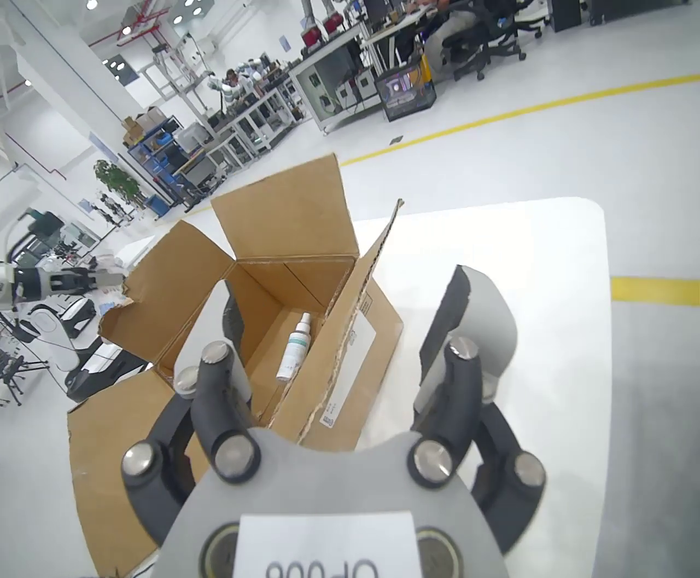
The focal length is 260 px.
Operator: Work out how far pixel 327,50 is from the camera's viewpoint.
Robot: 2.87 m
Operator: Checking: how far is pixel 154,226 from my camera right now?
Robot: 5.40 m
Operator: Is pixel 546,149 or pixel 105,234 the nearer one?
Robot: Pixel 546,149
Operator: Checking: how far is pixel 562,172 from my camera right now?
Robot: 1.20 m
